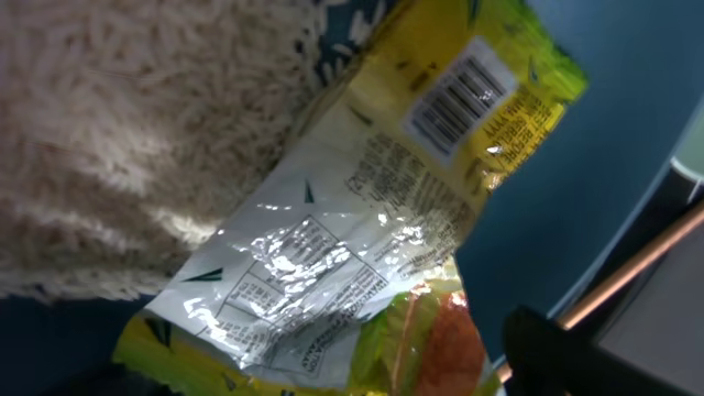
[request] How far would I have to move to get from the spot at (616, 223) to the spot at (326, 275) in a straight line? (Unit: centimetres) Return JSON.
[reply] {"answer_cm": 8.3}
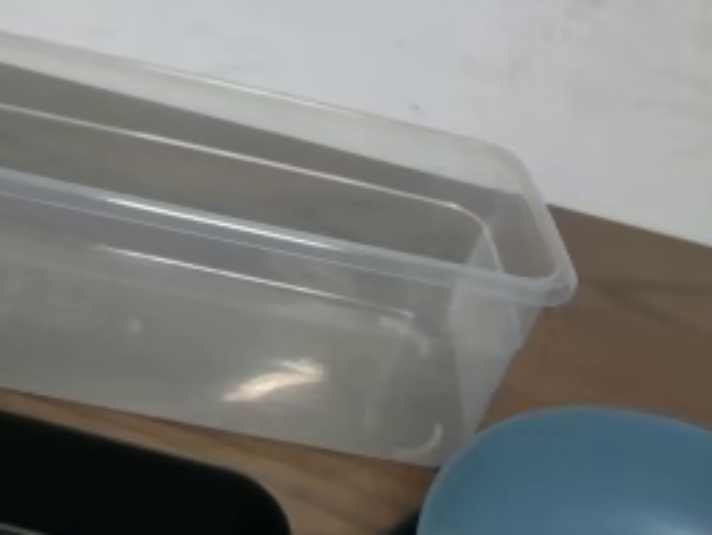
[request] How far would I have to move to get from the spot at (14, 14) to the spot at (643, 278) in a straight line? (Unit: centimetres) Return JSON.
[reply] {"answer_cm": 44.9}
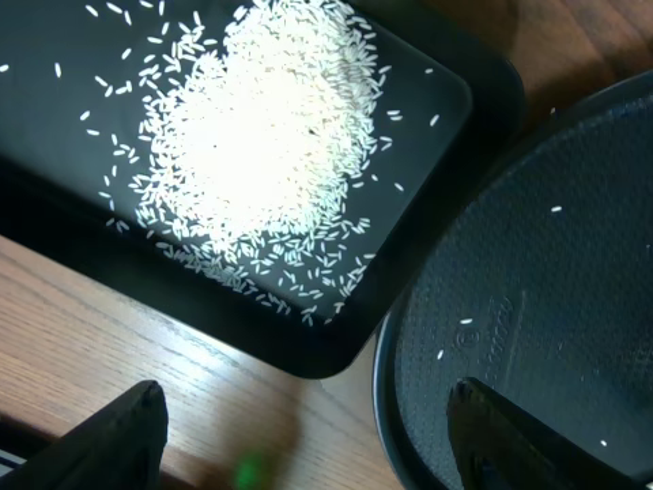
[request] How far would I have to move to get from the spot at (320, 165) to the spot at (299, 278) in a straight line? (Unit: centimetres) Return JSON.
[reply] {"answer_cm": 6.9}
